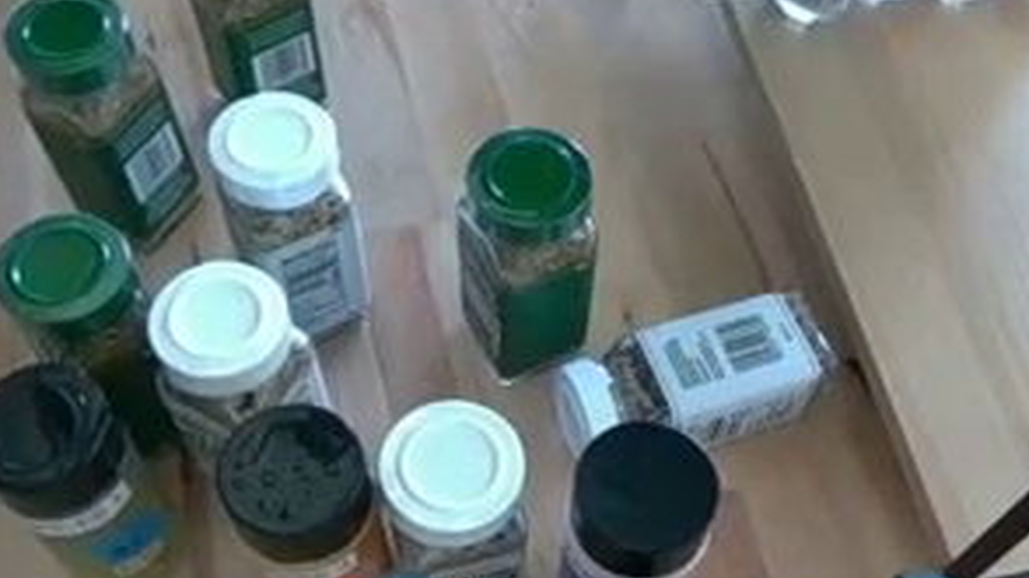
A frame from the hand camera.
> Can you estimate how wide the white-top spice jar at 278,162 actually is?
About 4.6 cm.
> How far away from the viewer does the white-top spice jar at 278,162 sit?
About 39.7 cm.
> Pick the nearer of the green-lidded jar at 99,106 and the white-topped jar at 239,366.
The white-topped jar.
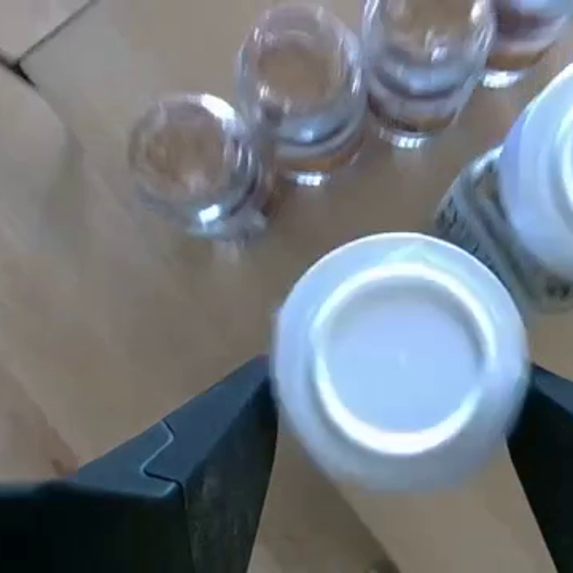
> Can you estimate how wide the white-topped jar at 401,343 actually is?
About 4.3 cm.
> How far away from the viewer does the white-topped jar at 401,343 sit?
About 8.4 cm.
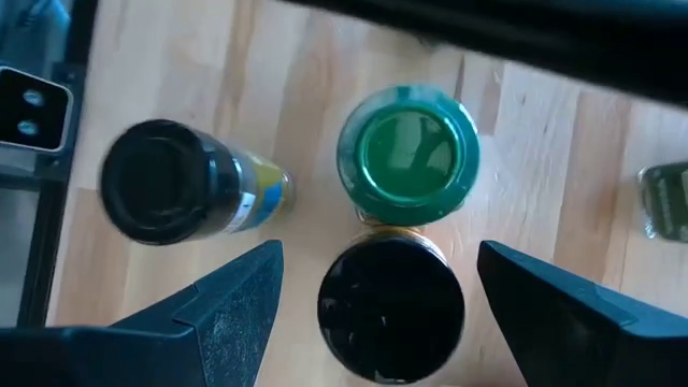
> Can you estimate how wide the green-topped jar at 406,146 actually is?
About 4.3 cm.
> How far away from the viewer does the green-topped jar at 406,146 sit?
About 10.7 cm.
